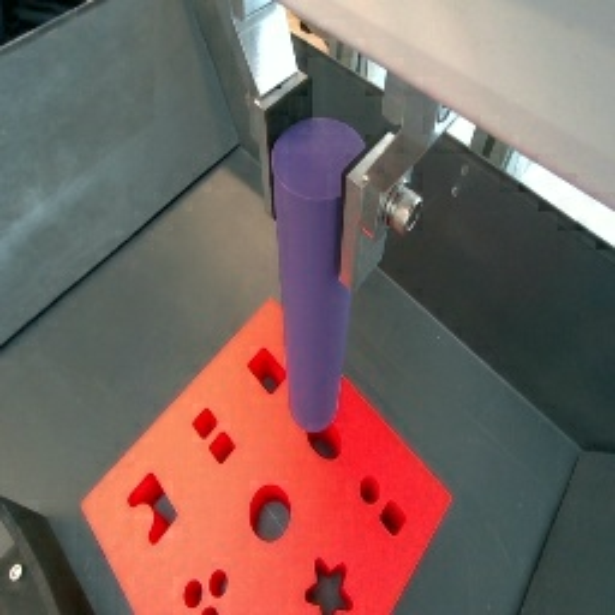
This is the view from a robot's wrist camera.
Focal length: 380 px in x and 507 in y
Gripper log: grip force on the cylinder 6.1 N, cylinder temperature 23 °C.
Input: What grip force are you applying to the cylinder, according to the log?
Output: The log gives a grip force of 6.1 N.
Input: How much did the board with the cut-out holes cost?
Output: I can't tell its price from the photo.
Input: In this image, is the peg seen at <308, 289> over 0.1 m away from the camera? Format: JSON
Output: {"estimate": true}
Input: Tell me how far it is between the peg seen at <308, 289> and the point at <133, 44>. (Unit: metres) Format: JSON
Output: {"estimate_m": 0.478}
Input: How far away does the point at <337, 529> sit from the point where this was shot in metres? Format: JSON
Output: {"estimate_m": 0.318}
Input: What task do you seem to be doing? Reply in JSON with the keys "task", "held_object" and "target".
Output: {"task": "peg insertion", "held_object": "purple cylinder", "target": "round hole in the red board"}
Input: Need depth of the point at <255, 222> from the camera. (Unit: metres) Format: JSON
Output: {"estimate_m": 0.526}
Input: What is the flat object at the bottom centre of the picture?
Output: It is a red board with holes of various shapes cut into it.
